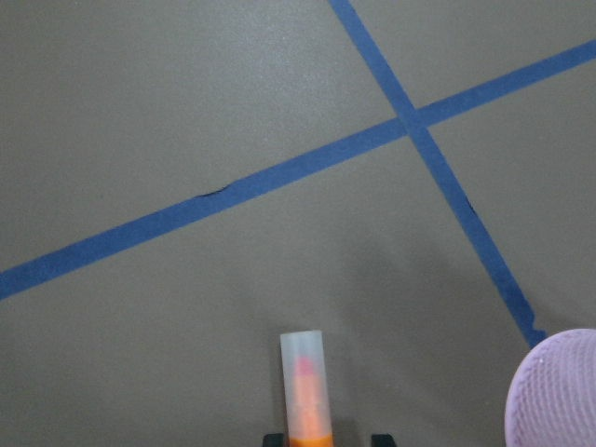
The surface at 276,217 lies at roughly 18 cm from the camera.
The surface at 128,385 lies at roughly 16 cm from the camera.
The surface at 433,346 lies at roughly 18 cm from the camera.
